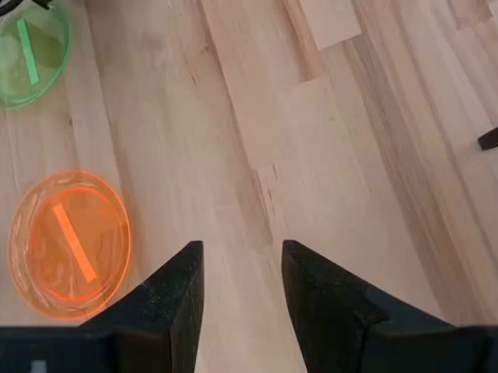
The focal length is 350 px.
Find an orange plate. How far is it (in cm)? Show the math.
Pixel: (70, 233)
Edges: (69, 171), (69, 319)
Span in the image = 319 − 171 = 148 px
True span ≈ 16.1 cm
Distance = focal length × true span / span in the image = 350 × 16.1 / 148 = 38.1 cm
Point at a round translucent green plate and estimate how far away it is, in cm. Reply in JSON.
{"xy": [20, 44], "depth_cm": 44.1}
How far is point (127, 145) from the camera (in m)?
0.38
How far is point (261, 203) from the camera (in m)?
0.32
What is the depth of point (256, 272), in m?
0.32
